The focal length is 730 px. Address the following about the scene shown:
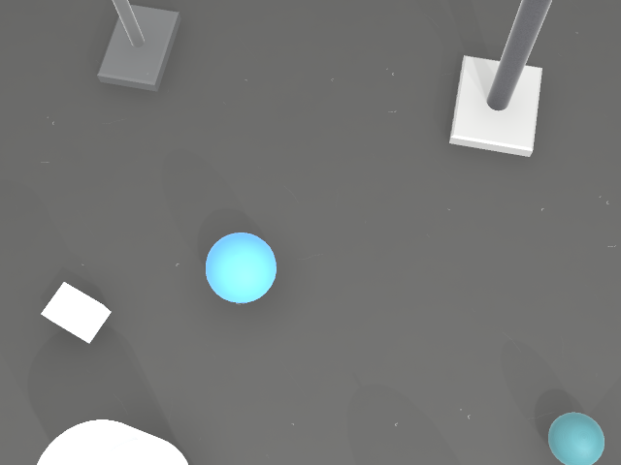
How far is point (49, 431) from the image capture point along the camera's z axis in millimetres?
579

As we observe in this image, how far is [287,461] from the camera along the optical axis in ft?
1.85

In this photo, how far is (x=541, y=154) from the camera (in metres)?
0.65

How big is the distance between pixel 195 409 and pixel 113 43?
348mm

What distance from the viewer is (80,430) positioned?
475mm

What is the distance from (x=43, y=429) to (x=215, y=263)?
18.9cm

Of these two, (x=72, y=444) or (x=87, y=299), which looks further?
(x=87, y=299)

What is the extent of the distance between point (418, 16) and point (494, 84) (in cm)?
12.8

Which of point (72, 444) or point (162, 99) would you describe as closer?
point (72, 444)

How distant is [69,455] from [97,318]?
125mm

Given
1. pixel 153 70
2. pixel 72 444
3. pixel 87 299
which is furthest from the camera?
pixel 153 70

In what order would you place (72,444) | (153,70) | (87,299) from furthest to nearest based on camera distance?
(153,70) > (87,299) > (72,444)

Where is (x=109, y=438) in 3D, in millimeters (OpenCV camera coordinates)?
(-145, 149, 532)

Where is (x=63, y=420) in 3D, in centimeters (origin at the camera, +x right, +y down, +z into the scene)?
(-19.5, 14.9, 58.2)

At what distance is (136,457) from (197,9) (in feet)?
1.38

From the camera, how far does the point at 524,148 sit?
2.088 ft

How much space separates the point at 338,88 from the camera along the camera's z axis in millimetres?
680

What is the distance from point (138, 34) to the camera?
0.67m

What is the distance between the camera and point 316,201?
641mm

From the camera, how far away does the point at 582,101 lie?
66.6cm

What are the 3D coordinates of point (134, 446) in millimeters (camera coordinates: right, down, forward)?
(-136, 165, 569)

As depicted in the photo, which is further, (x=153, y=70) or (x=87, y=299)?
(x=153, y=70)

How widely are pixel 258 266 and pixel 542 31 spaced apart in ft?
1.19
